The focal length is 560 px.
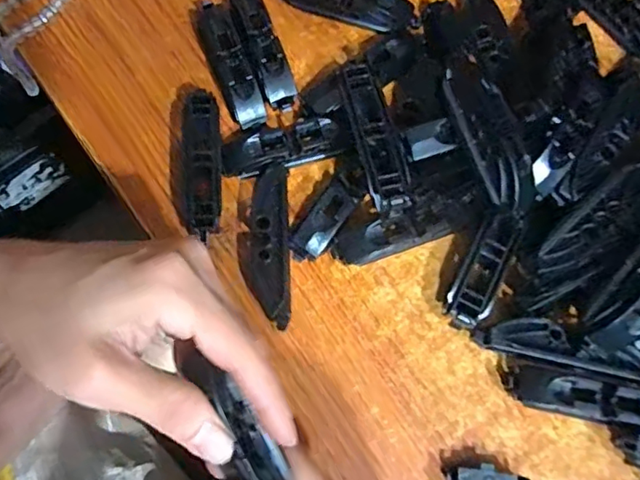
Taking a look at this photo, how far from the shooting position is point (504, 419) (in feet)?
0.927

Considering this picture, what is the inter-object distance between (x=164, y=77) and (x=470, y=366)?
8.72 inches

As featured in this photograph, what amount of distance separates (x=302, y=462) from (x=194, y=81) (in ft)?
0.662

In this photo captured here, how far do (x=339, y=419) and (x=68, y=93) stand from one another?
225 millimetres

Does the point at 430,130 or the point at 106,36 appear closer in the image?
the point at 430,130

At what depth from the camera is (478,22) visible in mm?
316

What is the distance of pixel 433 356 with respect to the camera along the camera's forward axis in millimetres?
285

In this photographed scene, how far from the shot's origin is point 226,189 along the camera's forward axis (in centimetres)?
29.1

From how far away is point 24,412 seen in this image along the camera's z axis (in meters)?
0.407

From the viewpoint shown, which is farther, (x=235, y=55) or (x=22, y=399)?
(x=22, y=399)

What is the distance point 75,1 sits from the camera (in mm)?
306

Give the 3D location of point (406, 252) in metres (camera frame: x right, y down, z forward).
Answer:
(0.043, 0.006, 0.296)

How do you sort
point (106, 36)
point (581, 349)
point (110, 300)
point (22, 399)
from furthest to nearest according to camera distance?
1. point (22, 399)
2. point (106, 36)
3. point (581, 349)
4. point (110, 300)

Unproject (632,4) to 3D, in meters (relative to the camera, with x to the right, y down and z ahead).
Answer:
(0.171, -0.132, 0.331)

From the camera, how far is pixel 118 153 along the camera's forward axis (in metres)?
0.288

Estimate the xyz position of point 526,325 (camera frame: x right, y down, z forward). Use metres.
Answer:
(0.095, 0.040, 0.280)

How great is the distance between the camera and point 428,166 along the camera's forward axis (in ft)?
0.916

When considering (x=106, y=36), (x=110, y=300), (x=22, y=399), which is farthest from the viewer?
(x=22, y=399)

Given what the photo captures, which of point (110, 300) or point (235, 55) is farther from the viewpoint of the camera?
point (235, 55)

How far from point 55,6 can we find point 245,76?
12.2 cm

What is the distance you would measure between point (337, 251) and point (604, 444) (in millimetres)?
152

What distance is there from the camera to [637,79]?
0.310 meters

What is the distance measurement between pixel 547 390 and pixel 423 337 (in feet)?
0.187
